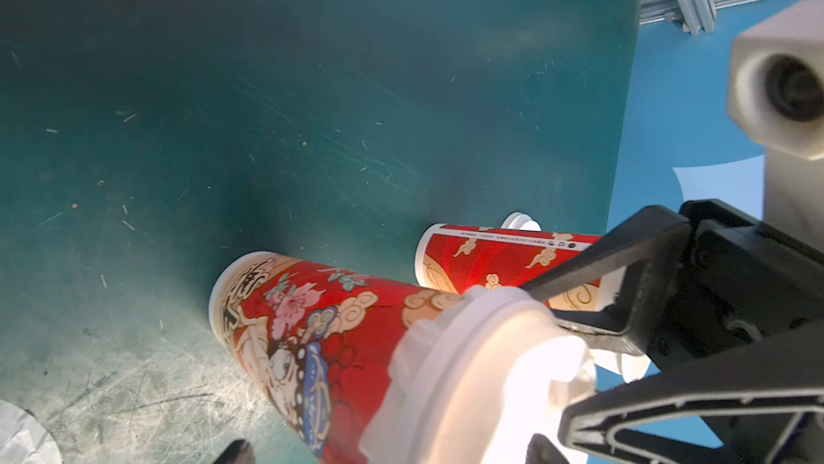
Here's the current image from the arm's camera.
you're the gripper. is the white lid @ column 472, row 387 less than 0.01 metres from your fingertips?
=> No
